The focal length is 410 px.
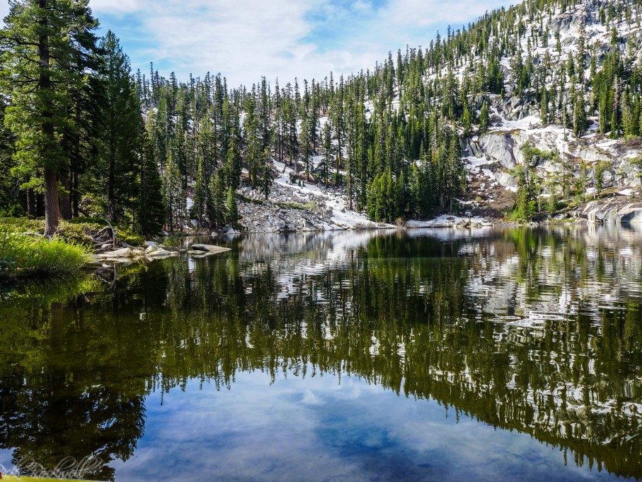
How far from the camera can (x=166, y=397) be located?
26.5 feet

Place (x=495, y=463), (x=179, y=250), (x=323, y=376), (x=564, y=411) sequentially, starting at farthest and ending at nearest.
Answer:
(x=179, y=250), (x=323, y=376), (x=564, y=411), (x=495, y=463)

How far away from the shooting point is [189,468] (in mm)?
5687

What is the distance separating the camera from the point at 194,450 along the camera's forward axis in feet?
20.2

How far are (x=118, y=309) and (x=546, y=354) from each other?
1413 centimetres

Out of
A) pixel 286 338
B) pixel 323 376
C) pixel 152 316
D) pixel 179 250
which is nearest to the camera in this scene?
pixel 323 376

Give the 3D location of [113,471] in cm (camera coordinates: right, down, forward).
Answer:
(-274, 306, 559)

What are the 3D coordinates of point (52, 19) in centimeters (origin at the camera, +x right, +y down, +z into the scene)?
(-1689, -1391, 2671)

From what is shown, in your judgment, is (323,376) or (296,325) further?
(296,325)

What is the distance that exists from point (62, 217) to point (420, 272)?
95.6 ft

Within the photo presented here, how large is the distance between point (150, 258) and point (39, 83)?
51.7 ft

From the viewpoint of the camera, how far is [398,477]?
533 centimetres

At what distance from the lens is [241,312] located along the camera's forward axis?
1524cm

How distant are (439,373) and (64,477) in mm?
6765

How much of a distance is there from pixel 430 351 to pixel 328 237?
199 ft

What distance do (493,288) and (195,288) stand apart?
14407 mm

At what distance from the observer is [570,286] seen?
60.6 feet

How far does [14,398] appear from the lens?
307 inches

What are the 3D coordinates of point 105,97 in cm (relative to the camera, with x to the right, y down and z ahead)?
(-1973, -1312, 3869)

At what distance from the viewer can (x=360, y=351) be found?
1053 centimetres

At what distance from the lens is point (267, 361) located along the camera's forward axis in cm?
1020

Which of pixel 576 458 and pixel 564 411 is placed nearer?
pixel 576 458
